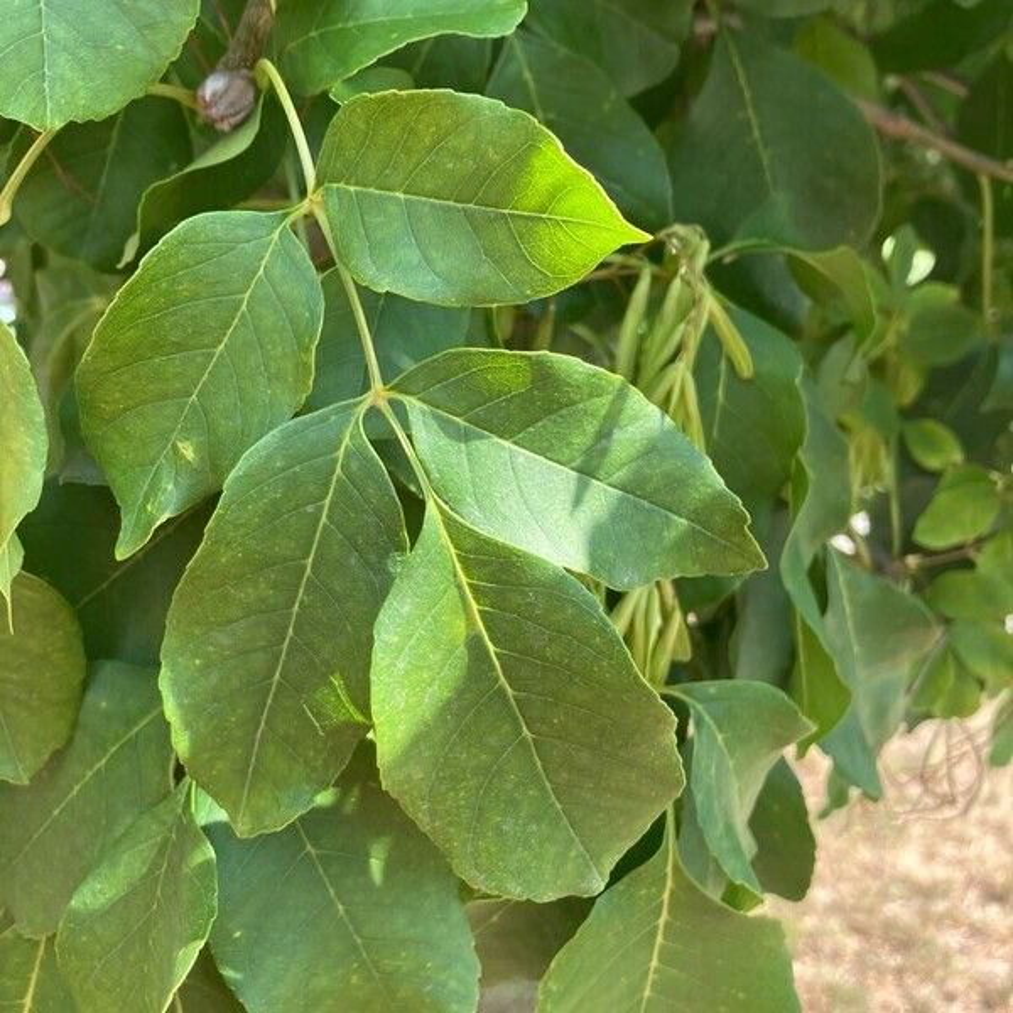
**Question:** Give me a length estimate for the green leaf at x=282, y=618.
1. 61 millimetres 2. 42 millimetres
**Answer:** 1. 61 millimetres

